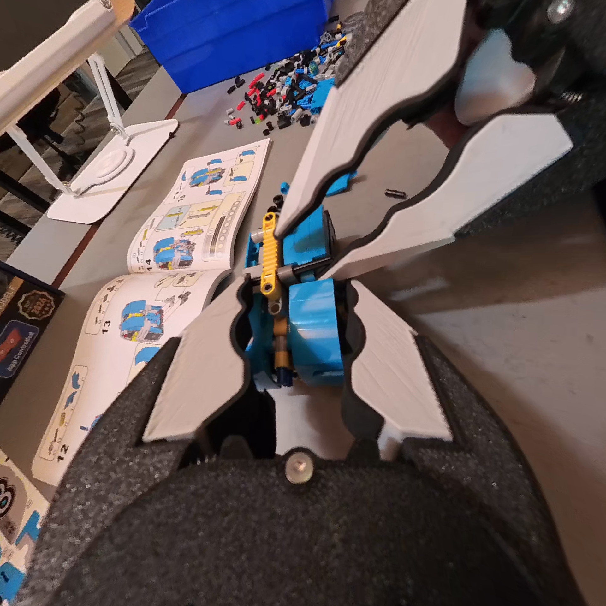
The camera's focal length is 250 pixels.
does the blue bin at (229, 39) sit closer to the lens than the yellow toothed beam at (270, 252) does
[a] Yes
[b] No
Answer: [b]
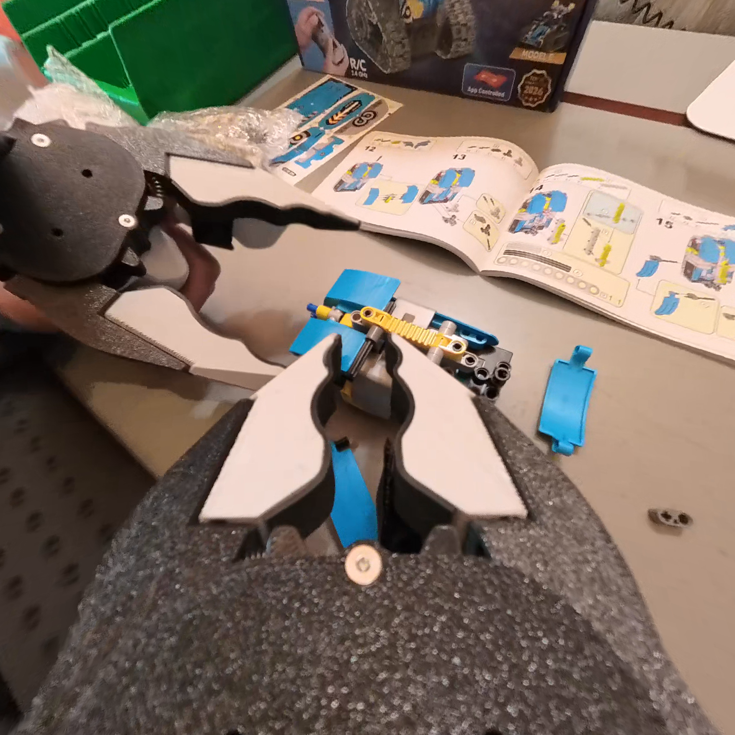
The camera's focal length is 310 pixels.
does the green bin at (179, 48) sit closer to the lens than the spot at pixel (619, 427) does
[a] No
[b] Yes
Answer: [a]
